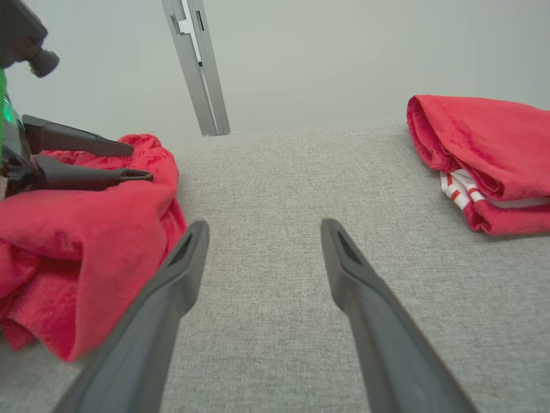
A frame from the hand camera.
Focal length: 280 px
Which has the larger depth value, the surface at column 226, row 382 or the surface at column 378, row 335? Format: JSON
Answer: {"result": "surface at column 226, row 382"}
Along the optical axis, what's the offset from the surface at column 498, row 218 to the surface at column 367, row 143 in inches? Format: JSON
Answer: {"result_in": 5.2}
Between the surface at column 473, row 382 and the surface at column 261, row 236, what's closest to the camera? Format: JSON
Answer: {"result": "surface at column 473, row 382"}
How much distance separates the camera from the surface at column 491, row 143 in inches? Format: JSON
Answer: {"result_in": 8.7}
Between the surface at column 378, row 335 and the surface at column 226, row 382, what's the distance in inches? Format: JSON
Answer: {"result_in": 4.1}
